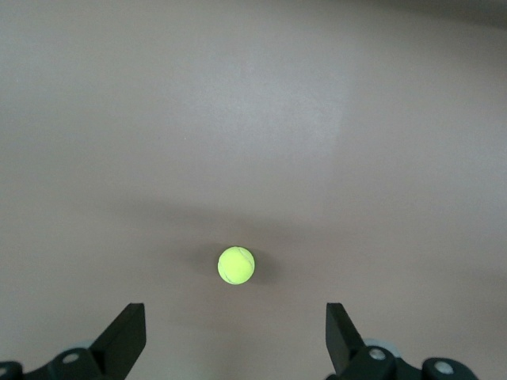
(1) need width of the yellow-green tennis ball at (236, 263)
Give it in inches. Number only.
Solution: 2.4
